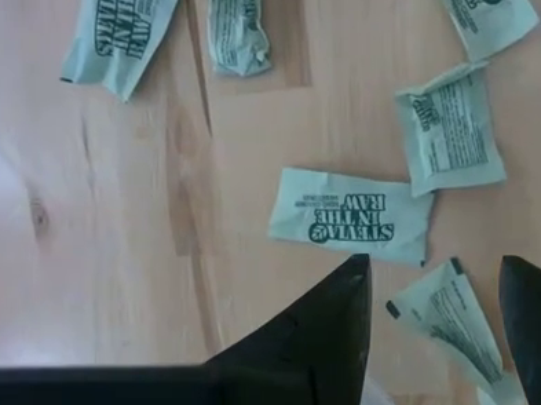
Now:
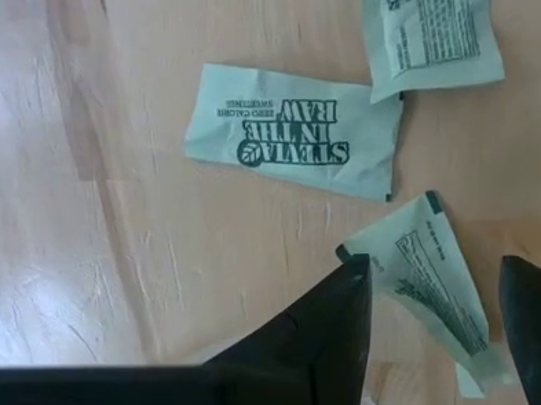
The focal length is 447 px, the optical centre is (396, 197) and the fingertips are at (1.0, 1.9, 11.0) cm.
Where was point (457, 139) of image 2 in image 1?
[474, 222]
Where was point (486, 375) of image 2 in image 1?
[502, 398]
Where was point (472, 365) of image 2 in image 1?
[493, 391]
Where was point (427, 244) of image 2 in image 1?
[452, 298]
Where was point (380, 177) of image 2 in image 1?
[417, 248]
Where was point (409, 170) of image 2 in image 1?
[438, 243]
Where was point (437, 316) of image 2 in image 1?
[462, 353]
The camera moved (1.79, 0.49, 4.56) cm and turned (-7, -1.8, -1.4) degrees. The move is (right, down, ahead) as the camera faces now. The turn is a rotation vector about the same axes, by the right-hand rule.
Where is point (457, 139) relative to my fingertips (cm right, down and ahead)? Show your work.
Match in image 1: (474, 222)
Lens distortion: small
Without the rotation = (474, 222) rotated by (7, 1.8, 1.4) degrees = (489, 169)
Disparity in x = 489 − 457 = 32 px
Pixels from centre = 489 − 396 = 93 px
Depth = (focal length × move right − pixels from centre × move ahead) ÷ disparity = (447 × 1.79 − 93 × 4.56) ÷ 32 = (800.13 − 424.08) ÷ 32 = 376.05 ÷ 32 = 11.8 cm
Right of the camera = (x − centre x) × depth ÷ focal length = (457 − 396) × 11.8 ÷ 447 = 1.6 cm
Down from the camera = (y − centre y) × depth ÷ focal length = (139 − 197) × 11.8 ÷ 447 = -1.5 cm
From the fingertips = (right, down, depth) − fingertips = (1.6, -1.5, 11.8) − (1.0, 1.9, 11.0) = (0.6, -3.4, 0.8) cm
Between the fingers? no
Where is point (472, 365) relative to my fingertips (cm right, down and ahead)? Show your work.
Match in image 1: (493, 391)
Lens distortion: small
Without the rotation = (493, 391) rotated by (7, 1.8, 1.4) degrees = (499, 333)
Disparity in y = 333 − 365 = -32 px
Pixels from centre = 333 − 197 = 136 px
Depth = (focal length × move down − pixels from centre × move ahead) ÷ disparity = (447 × 0.49 − 136 × 4.56) ÷ (-32) = (219.03 − 620.16) ÷ (-32) = -401.13 ÷ (-32) = 12.5 cm
Right of the camera = (x − centre x) × depth ÷ focal length = (472 − 396) × 12.5 ÷ 447 = 2.1 cm
Down from the camera = (y − centre y) × depth ÷ focal length = (365 − 197) × 12.5 ÷ 447 = 4.7 cm
From the fingertips = (right, down, depth) − fingertips = (2.1, 4.7, 12.5) − (1.0, 1.9, 11.0) = (1.1, 2.8, 1.5) cm
Between the fingers? no
